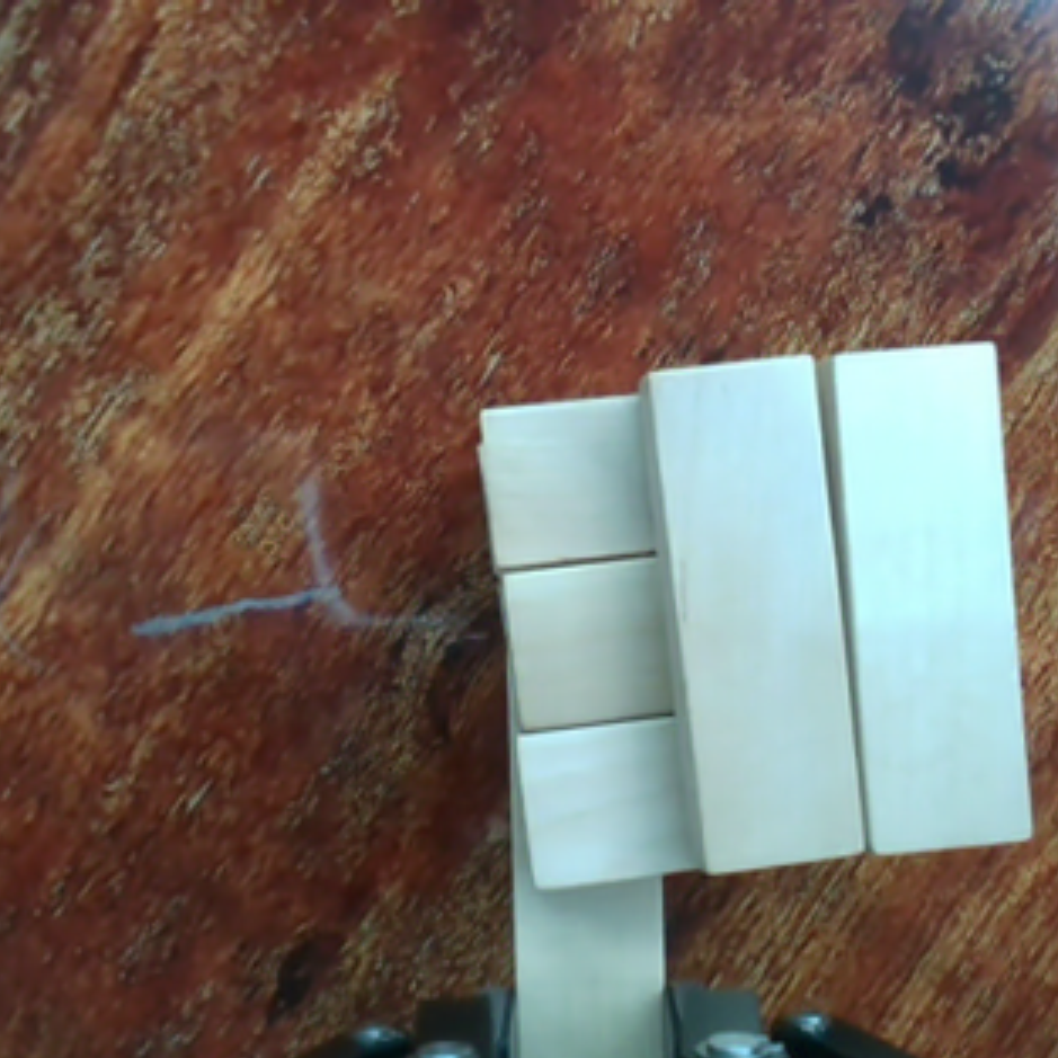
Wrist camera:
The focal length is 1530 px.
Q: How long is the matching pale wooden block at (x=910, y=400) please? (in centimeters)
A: approximately 7.4 cm
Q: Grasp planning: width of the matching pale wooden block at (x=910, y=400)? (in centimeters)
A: approximately 2.5 cm
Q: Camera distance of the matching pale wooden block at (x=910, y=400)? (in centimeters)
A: approximately 22.8 cm
